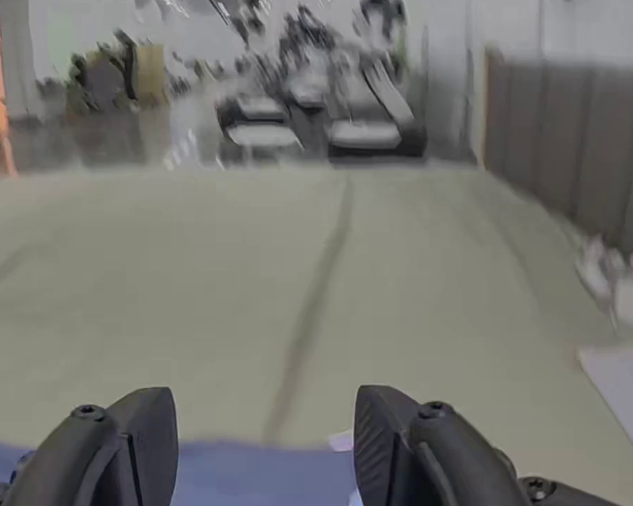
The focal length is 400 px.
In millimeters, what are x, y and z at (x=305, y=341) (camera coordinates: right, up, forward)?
(-11, -104, 462)

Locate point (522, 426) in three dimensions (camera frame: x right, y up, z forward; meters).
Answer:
(0.209, -0.173, 0.345)

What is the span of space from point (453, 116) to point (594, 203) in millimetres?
3159

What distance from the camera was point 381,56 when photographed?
2.36 meters

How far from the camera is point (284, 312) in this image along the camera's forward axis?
516 mm

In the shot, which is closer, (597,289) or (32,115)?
(597,289)

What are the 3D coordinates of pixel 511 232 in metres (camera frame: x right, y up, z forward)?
(0.421, 0.039, 0.800)

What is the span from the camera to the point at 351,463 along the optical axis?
0.31 m

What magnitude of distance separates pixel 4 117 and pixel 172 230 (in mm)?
7777

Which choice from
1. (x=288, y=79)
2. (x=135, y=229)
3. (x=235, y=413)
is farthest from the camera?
(x=288, y=79)

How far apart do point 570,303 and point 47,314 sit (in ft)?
2.50

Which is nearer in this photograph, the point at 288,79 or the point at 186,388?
the point at 186,388

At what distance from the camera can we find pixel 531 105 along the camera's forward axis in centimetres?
89.4

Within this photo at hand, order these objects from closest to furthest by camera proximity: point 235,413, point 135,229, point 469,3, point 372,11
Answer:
point 235,413 → point 135,229 → point 372,11 → point 469,3

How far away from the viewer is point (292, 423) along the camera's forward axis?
0.35 meters

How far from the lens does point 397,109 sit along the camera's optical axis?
2.65 meters

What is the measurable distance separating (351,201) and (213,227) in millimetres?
348

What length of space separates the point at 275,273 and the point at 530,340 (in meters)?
0.38

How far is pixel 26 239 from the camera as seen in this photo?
66.2 cm

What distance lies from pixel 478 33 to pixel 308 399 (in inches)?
135.48

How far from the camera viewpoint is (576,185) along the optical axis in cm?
76.0

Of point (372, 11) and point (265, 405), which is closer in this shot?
point (265, 405)

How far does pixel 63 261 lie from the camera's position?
23.34 inches
